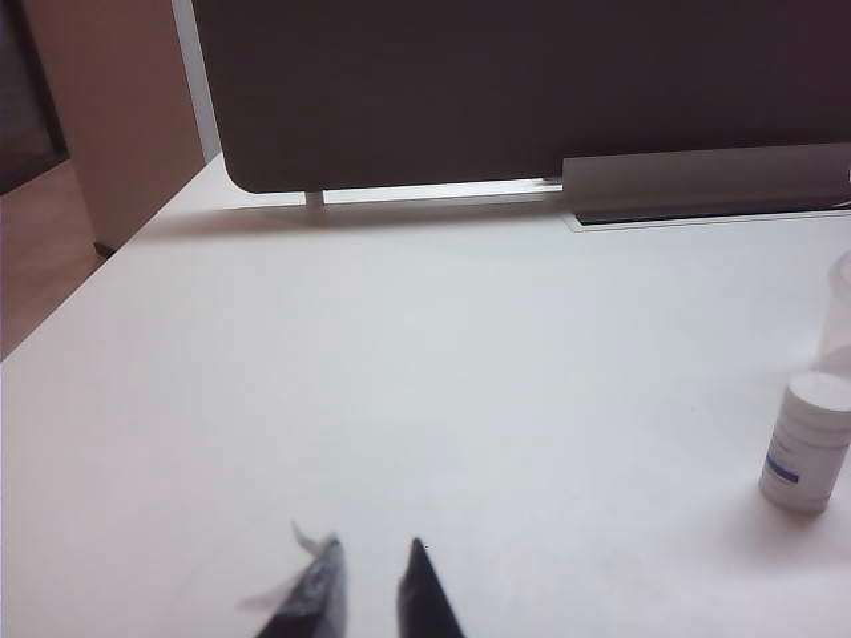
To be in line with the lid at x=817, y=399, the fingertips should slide 18.2cm right.
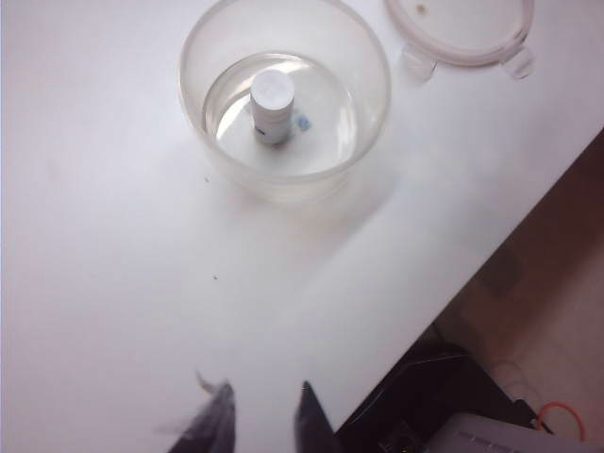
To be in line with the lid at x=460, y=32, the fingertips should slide 15.3cm right.
